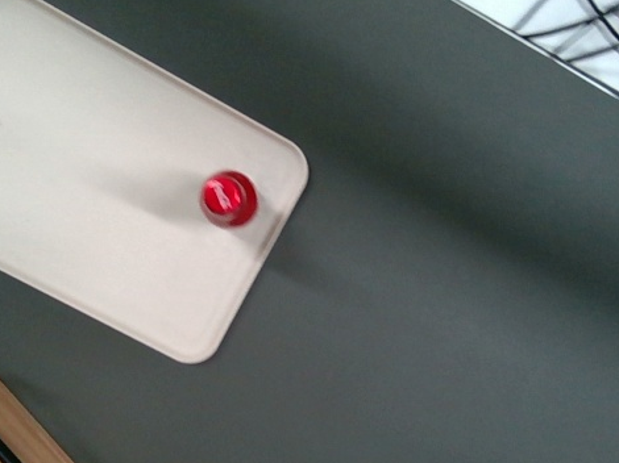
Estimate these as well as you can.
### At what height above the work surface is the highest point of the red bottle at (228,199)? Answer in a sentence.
Measured up from the work surface, the highest point of the red bottle at (228,199) is at 0.186 m.

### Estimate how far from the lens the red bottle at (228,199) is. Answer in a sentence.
Relative to the camera, the red bottle at (228,199) sits at a depth of 0.368 m.

